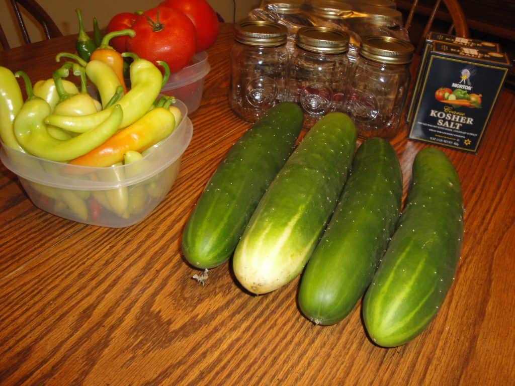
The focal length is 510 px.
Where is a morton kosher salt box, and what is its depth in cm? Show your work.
Location: (457, 94)
Opposite edges: (435, 144), (480, 47)
Size in pixels = sqrt((480 - 435)**2 + (144 - 47)**2) = 107 px
Actual size ~ 14.3 cm
Distance from the camera = focal length * actual size / size in pixels = 510 * 14.3 / 107 = 68.2 cm
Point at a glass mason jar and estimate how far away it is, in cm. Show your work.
Location: (379, 86)
Opposite edges: (369, 136), (388, 37)
Size in pixels = sqrt((388 - 369)**2 + (136 - 37)**2) = 101 px
Actual size ~ 14.1 cm
Distance from the camera = focal length * actual size / size in pixels = 510 * 14.1 / 101 = 71.2 cm
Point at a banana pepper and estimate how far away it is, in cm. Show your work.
Location: (127, 103)
Opposite edges: (47, 123), (168, 74)
Size in pixels = sqrt((168 - 47)**2 + (123 - 74)**2) = 131 px
Actual size ~ 13.7 cm
Distance from the camera = focal length * actual size / size in pixels = 510 * 13.7 / 131 = 53.3 cm
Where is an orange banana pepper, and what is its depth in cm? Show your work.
Location: (130, 138)
Opposite edges: (69, 164), (173, 116)
Size in pixels = sqrt((173 - 69)**2 + (164 - 116)**2) = 115 px
Actual size ~ 11.7 cm
Distance from the camera = focal length * actual size / size in pixels = 510 * 11.7 / 115 = 51.9 cm
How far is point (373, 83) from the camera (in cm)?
70.2
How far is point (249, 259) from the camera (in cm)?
46.1
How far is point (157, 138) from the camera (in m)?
0.54
